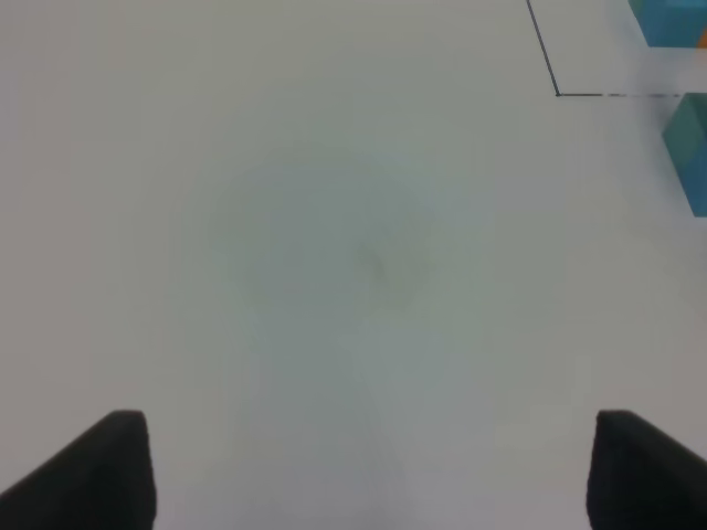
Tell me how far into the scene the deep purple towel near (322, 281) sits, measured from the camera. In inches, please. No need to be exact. not in frame
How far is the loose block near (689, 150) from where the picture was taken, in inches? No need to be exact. 19 inches
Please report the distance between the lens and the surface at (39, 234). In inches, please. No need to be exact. 16 inches
